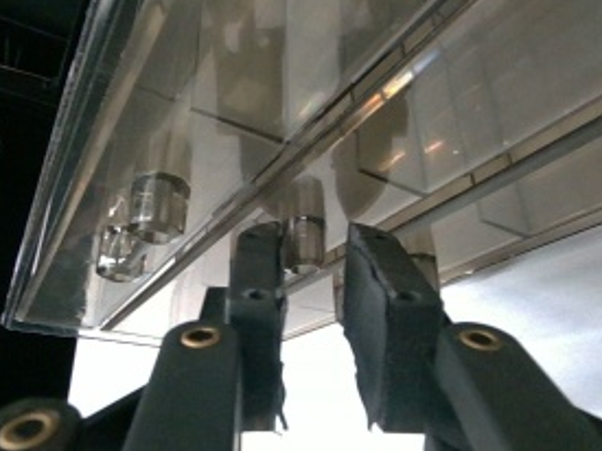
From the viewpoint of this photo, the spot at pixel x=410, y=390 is 0.076 metres away.
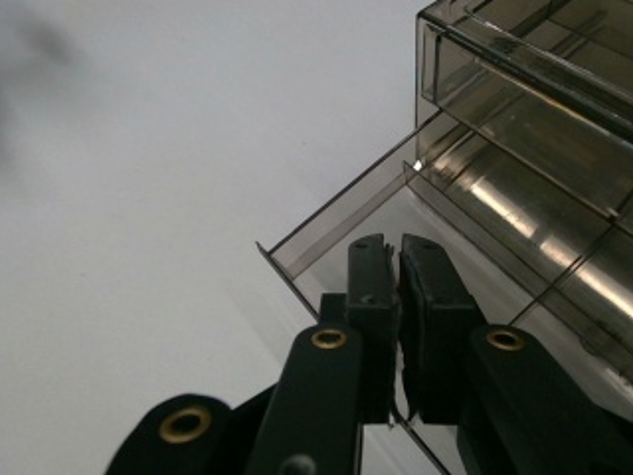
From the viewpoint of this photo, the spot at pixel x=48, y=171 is 0.285 metres away.
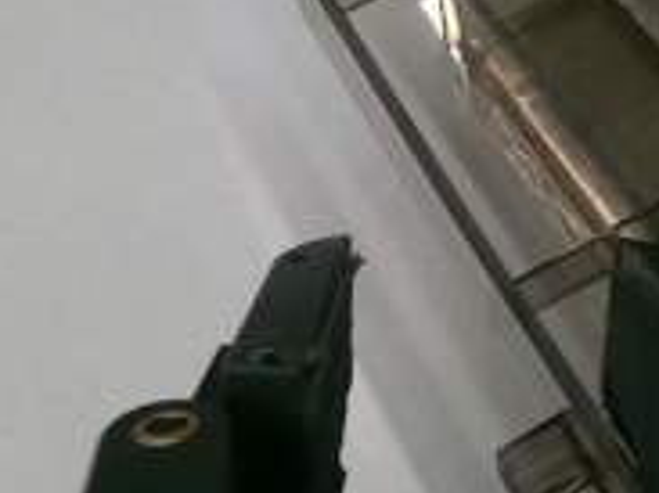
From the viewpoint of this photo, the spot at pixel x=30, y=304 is 0.192 metres away.
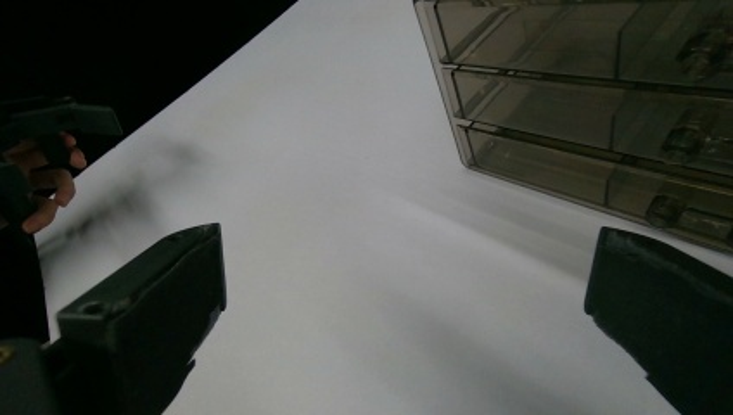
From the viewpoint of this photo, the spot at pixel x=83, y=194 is 0.466 metres away.
